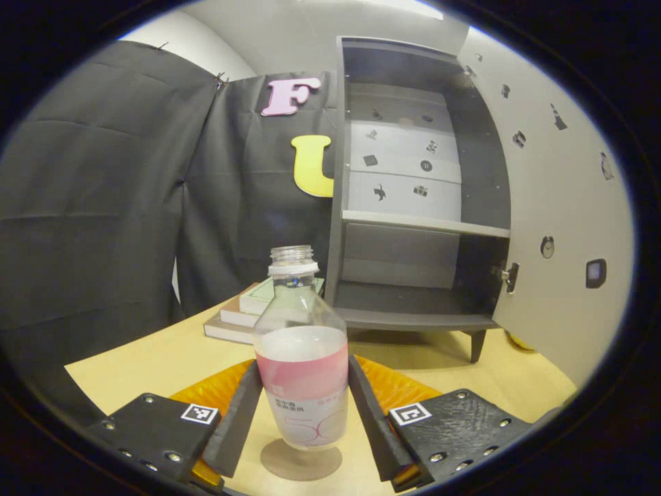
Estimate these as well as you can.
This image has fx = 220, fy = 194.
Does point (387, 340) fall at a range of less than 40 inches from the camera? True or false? True
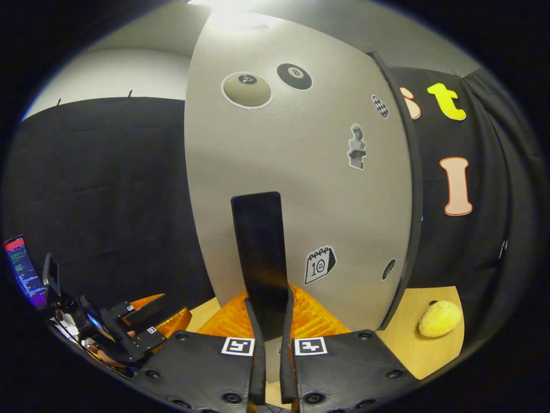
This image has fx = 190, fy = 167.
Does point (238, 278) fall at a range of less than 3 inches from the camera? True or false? False
